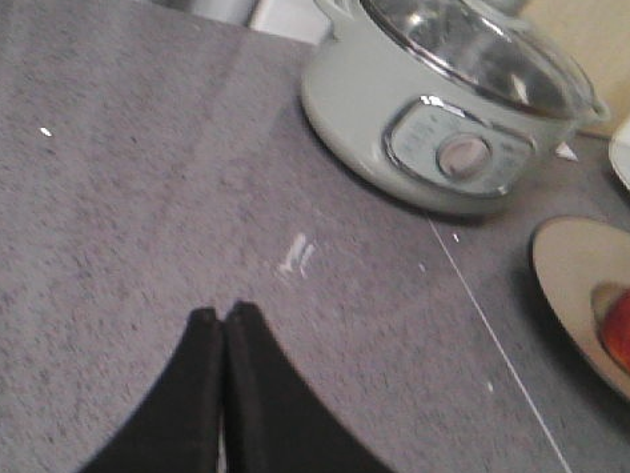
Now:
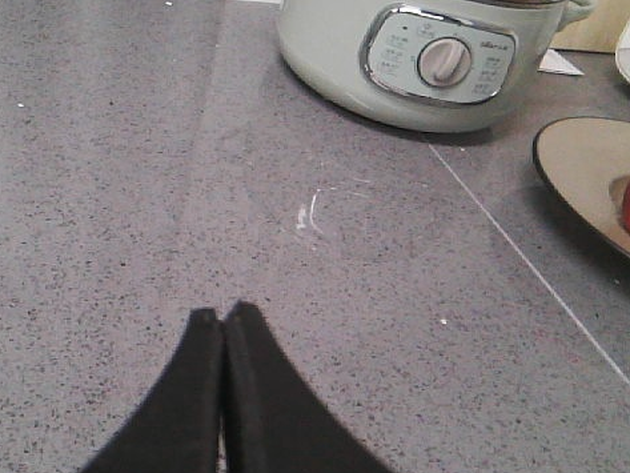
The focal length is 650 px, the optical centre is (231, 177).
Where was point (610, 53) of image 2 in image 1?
[605, 139]
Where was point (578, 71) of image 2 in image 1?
[574, 155]
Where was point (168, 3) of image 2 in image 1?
[197, 27]
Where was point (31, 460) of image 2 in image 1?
out of view
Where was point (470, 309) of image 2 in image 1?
[452, 413]
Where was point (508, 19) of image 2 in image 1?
[530, 127]
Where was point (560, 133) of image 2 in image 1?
[557, 235]
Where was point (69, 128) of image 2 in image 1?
[91, 164]
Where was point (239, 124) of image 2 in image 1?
[254, 179]
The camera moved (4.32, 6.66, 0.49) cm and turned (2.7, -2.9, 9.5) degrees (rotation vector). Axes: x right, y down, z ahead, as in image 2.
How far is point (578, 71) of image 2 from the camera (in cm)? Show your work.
Same point in image 1: (574, 155)
Lens distortion: small
Without the rotation = (574, 155) rotated by (-2.7, 2.9, -9.5) degrees = (610, 125)
Shift in y = 125 - 71 = 54 px
Pixels from centre = 125 - 177 = -52 px
Depth = (focal length · move down - pixels from centre · move ahead) / shift = (650 · 6.66 - (-52) · 0.49) / 54 = (4329 - (-25.48)) / 54 = 4354.48 / 54 = 80.6 cm
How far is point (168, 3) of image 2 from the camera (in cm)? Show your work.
Same point in image 1: (197, 27)
Lens distortion: small
Without the rotation = (197, 27) rotated by (-2.7, 2.9, -9.5) degrees = (208, 64)
Shift in y = 64 - 3 = 61 px
Pixels from centre = 64 - 177 = -113 px
Depth = (focal length · move down - pixels from centre · move ahead) / shift = (650 · 6.66 - (-113) · 0.49) / 61 = (4329 - (-55.37)) / 61 = 4384.37 / 61 = 71.9 cm
